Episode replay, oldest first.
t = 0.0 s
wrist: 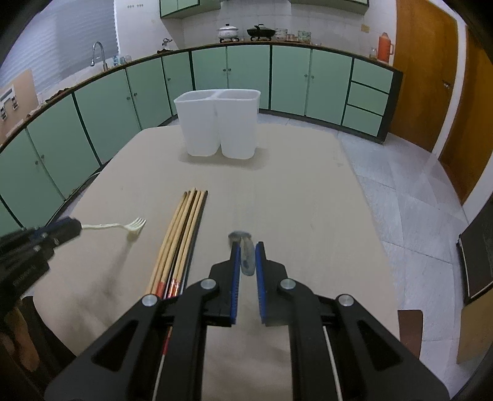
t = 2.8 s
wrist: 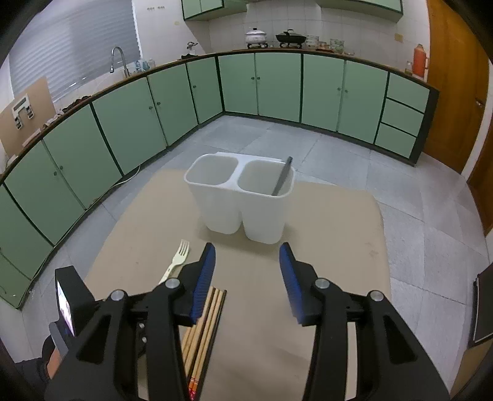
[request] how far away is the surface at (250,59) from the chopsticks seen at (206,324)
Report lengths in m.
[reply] 1.954
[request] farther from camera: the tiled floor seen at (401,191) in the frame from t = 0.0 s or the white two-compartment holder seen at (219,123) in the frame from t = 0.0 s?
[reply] tiled floor
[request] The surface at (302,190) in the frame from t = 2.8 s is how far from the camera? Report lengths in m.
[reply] 0.400
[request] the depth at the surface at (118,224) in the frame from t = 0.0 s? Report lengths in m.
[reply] 0.249
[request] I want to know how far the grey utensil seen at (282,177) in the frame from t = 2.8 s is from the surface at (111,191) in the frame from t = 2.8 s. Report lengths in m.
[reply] 1.559
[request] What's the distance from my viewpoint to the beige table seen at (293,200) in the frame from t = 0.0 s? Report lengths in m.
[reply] 0.283
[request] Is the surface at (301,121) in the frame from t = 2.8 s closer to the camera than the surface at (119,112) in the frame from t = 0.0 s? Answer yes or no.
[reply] no
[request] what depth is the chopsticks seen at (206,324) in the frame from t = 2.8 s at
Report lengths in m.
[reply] 0.225
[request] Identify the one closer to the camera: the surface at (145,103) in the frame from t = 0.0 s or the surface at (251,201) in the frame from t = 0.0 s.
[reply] surface at (251,201) in the frame from t = 0.0 s
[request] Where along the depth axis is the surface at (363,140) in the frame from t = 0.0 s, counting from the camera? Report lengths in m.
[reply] 1.474
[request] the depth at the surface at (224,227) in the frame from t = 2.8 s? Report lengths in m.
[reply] 0.324
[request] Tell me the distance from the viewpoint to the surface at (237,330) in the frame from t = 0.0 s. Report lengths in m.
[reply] 0.161
